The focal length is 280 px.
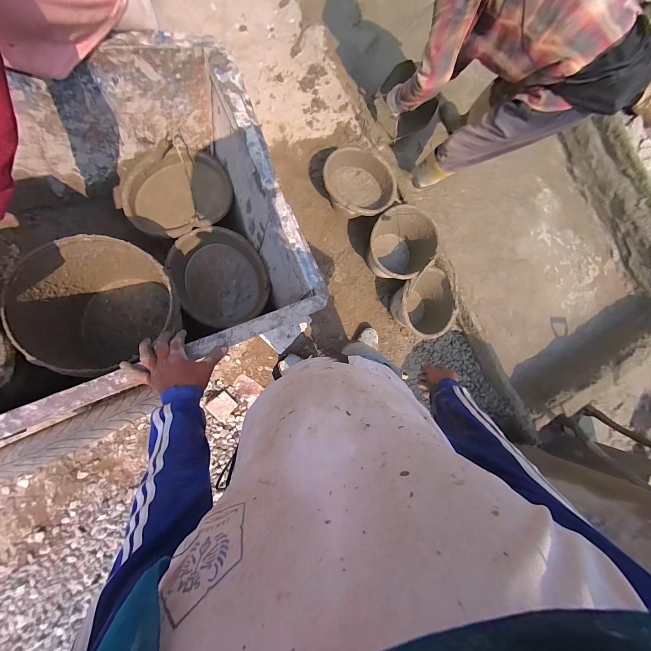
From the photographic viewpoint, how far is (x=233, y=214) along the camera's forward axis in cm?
98.9

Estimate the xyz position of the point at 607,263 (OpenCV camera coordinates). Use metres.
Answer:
(1.682, -0.368, 1.686)

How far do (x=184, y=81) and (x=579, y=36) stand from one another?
0.99m

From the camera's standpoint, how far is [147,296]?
873mm

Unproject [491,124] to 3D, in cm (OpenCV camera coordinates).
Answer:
(55.2, -66.7, 94.0)

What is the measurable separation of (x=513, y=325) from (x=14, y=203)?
2.19 metres

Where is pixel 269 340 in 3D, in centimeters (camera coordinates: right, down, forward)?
(-23.5, 6.3, 118.0)

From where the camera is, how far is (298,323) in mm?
1189

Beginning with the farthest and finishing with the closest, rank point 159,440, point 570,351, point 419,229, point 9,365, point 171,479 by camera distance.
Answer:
point 570,351 > point 419,229 > point 9,365 > point 159,440 > point 171,479

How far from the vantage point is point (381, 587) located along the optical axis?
14.3 cm

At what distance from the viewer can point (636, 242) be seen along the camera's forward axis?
1.56 metres

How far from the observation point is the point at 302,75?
129.5cm

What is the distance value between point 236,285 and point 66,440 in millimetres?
580

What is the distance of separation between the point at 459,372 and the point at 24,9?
170.2 cm

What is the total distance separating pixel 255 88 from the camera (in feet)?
4.24

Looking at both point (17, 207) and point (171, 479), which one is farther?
point (17, 207)

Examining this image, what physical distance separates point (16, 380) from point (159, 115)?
722mm

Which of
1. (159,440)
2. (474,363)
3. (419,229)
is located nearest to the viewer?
(159,440)

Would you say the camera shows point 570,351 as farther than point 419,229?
Yes

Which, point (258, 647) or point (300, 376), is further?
point (300, 376)

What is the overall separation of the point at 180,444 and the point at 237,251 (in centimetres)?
65.1

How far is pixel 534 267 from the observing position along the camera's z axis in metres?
1.68

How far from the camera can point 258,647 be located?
0.14 m
